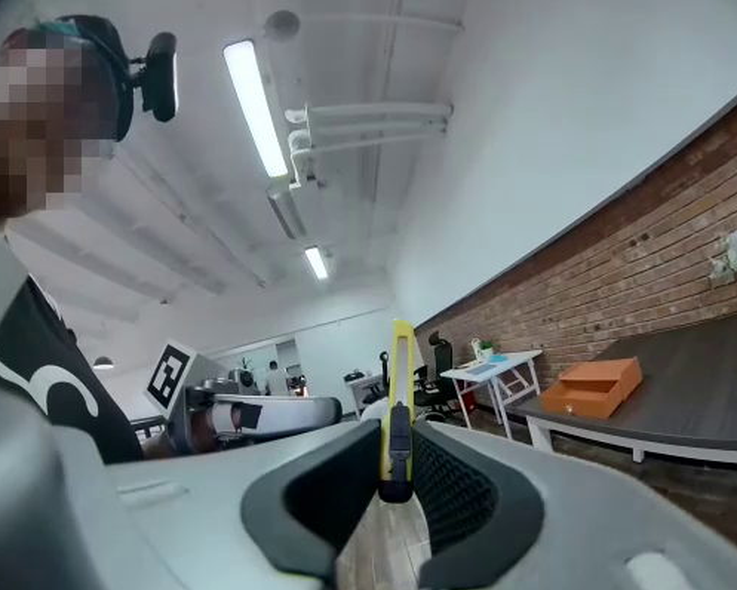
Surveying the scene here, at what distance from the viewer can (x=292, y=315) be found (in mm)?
4752

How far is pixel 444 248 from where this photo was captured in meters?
2.31

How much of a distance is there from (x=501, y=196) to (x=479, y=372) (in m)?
1.25

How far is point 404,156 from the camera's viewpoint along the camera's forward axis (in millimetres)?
2305

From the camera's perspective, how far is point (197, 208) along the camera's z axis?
247.8 centimetres

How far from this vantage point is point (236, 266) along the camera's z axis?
3.85 meters

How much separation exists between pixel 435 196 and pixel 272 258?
10.614 ft

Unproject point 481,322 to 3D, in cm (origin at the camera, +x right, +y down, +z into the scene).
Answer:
(115.6, 27.1, 211.8)

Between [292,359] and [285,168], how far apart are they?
3.81 metres

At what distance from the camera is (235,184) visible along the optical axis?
94.50 inches

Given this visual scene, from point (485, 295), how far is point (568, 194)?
124.0cm

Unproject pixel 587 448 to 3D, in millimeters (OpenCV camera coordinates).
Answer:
(1443, 1006, 872)

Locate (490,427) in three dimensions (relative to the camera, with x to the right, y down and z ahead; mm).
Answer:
(1244, 1375, 1884)

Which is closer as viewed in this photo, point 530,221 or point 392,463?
point 392,463

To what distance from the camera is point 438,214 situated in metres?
2.24

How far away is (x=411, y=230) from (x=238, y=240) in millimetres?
2718

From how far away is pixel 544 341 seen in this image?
131.1 centimetres

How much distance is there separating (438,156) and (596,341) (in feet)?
6.59

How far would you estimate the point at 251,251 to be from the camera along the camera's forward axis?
12.485ft

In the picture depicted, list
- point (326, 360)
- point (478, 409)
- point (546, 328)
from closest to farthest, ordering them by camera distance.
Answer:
point (546, 328), point (478, 409), point (326, 360)

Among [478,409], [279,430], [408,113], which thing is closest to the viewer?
[279,430]

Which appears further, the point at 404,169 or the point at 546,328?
the point at 404,169
